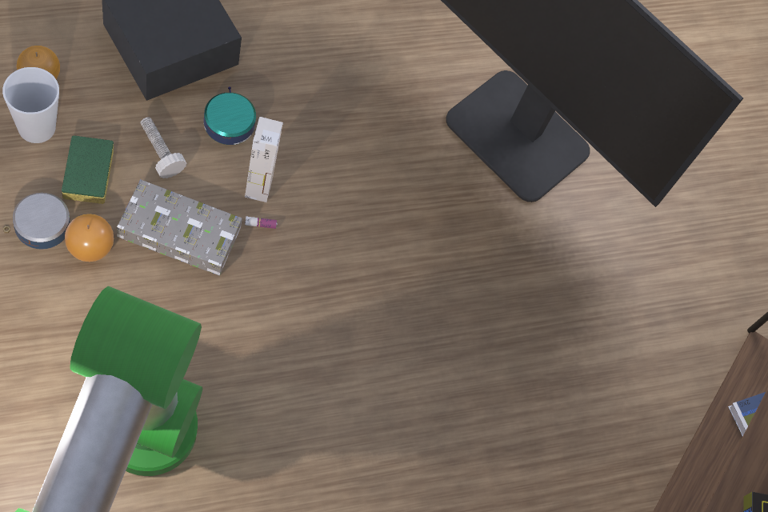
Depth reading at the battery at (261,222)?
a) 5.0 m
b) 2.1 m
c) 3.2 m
b
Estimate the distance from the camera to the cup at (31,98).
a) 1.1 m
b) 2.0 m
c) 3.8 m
b
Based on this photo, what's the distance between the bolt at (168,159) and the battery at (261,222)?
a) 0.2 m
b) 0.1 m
a
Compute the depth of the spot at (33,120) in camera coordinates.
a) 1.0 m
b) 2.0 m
b
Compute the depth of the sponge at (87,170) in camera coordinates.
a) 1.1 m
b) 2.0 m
b
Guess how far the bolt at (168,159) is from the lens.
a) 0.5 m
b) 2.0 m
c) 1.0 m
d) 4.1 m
b
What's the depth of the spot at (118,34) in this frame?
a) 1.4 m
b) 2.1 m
b
